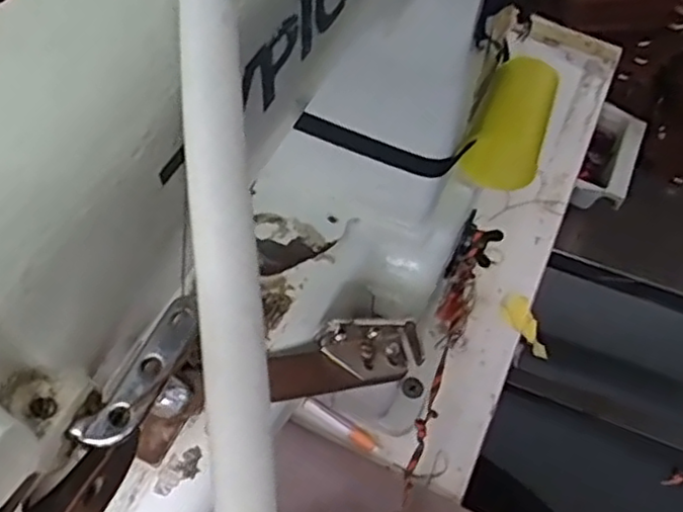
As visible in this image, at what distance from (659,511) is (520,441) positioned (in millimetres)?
266

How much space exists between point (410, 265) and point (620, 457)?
1090 mm

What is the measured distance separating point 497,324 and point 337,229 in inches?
9.76

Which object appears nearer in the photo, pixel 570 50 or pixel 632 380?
pixel 570 50

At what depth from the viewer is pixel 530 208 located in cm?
61.9

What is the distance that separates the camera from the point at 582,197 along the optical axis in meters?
0.724

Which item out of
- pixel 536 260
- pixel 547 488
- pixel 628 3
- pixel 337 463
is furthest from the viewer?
pixel 547 488

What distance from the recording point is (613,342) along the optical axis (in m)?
1.397

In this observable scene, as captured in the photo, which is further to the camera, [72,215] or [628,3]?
[628,3]

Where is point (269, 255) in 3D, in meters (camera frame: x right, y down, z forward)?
(-0.035, 0.000, 0.343)

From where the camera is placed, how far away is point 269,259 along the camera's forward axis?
34.1 centimetres

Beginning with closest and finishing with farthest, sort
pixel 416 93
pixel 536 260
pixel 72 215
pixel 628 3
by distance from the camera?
pixel 72 215 → pixel 416 93 → pixel 536 260 → pixel 628 3

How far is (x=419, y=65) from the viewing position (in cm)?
28.8

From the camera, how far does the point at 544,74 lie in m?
0.368

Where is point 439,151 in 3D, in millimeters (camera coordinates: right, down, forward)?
(46, -49, 327)

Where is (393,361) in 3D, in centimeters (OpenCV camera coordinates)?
(2.5, 5.0, 33.4)

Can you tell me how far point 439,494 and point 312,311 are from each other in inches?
7.59

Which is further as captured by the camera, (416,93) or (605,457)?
(605,457)

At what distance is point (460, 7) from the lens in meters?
0.256

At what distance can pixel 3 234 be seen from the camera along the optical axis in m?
0.099

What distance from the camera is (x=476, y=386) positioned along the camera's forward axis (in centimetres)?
51.5

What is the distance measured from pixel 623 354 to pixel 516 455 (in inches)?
12.68

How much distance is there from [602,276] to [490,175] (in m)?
0.501
